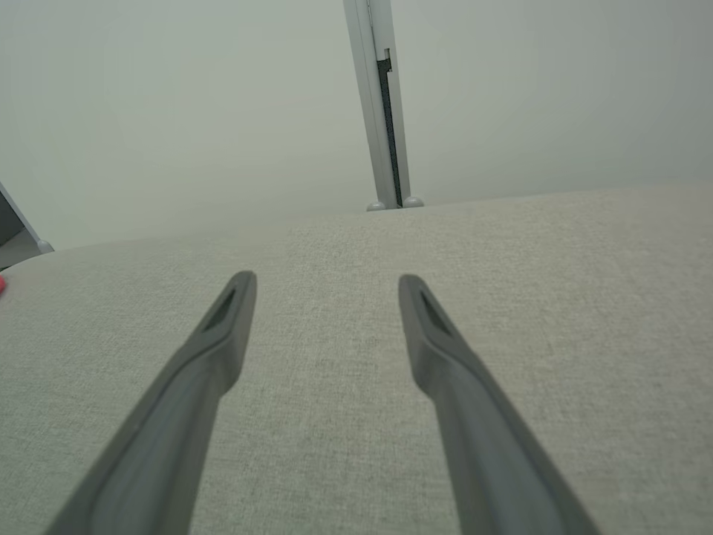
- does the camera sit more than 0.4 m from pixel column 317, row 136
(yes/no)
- Yes.
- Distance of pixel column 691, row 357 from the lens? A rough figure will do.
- Roughly 0.19 m.
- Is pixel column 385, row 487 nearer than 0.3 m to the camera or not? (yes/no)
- Yes.
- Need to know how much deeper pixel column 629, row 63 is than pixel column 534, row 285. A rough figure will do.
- Roughly 0.27 m.
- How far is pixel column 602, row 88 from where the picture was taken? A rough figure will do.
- Roughly 0.55 m.
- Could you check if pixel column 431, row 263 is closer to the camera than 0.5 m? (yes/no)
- Yes.
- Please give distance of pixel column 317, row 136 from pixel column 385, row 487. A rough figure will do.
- Roughly 0.61 m.
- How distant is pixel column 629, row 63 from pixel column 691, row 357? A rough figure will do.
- Roughly 0.52 m.
